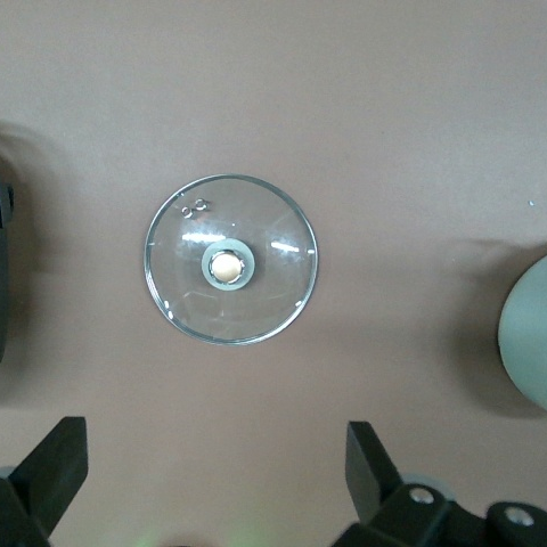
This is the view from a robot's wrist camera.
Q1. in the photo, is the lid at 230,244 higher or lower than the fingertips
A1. higher

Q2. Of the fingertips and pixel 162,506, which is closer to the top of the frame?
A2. the fingertips

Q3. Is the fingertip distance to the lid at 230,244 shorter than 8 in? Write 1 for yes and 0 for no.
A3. 0

